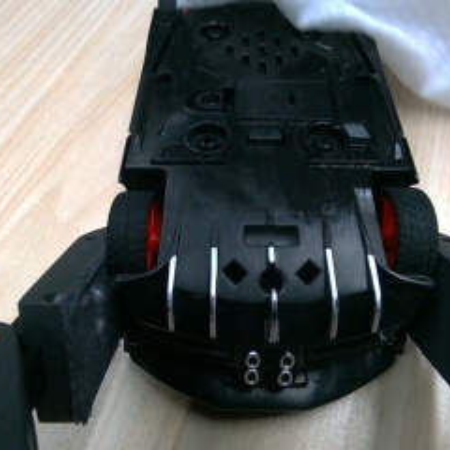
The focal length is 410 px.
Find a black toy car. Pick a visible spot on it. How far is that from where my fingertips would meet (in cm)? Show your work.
Where the fingertips would meet: at (261, 252), depth ≈ 11.4 cm
Black toy car: at (272, 227), depth ≈ 7.6 cm
Forward = object depth - fingertip depth = 7.6 - 11.4 = -3.8 cm
Right of the fingertips ≈ -0.1 cm
Down from the fingertips ≈ -0.7 cm
Total distance = √(forward² + right² + down²) = √((-3.8)² + (-0.1)² + (-0.7)²) = 3.9 cm
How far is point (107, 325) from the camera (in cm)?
7.8
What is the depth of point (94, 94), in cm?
16.3
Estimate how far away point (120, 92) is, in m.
0.16
